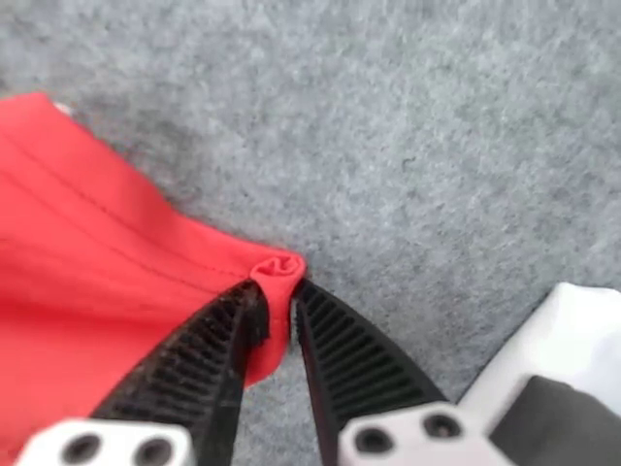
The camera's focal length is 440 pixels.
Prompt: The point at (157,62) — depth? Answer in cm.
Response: approx. 10.2 cm

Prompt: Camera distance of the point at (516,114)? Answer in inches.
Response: approx. 4.4 in

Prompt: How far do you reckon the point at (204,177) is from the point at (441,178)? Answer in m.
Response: approx. 0.061 m

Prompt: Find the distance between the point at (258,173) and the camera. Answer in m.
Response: approx. 0.111 m

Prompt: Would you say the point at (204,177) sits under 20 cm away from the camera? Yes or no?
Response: yes

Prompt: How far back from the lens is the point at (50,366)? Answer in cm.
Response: approx. 11.5 cm

